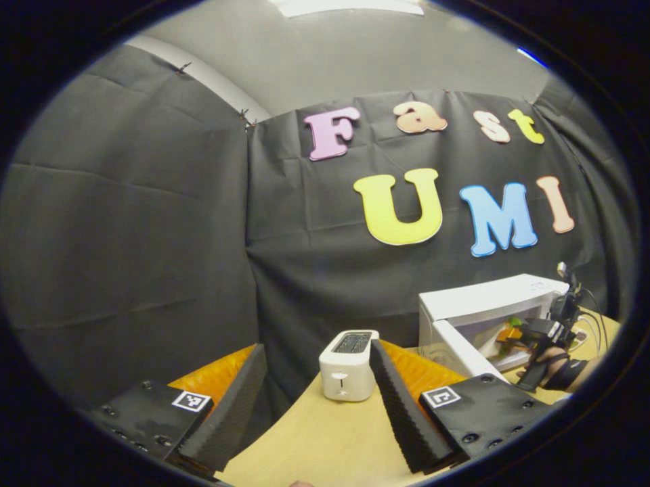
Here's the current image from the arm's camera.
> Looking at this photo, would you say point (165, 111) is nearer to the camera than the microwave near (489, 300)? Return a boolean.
False
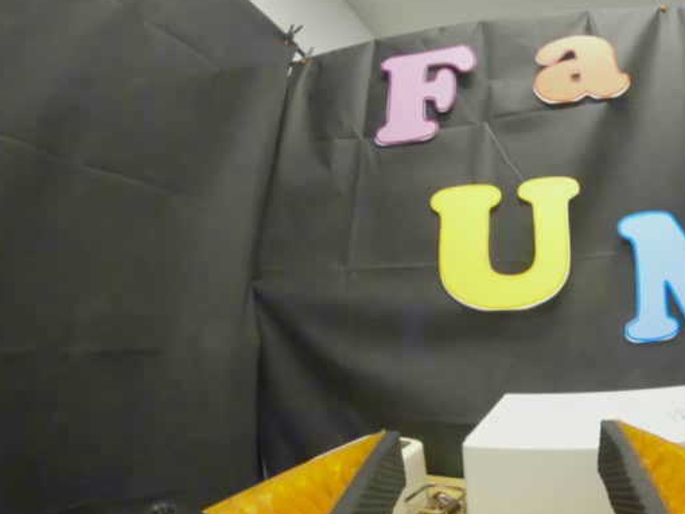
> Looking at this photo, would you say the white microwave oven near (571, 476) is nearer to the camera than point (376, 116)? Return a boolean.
True
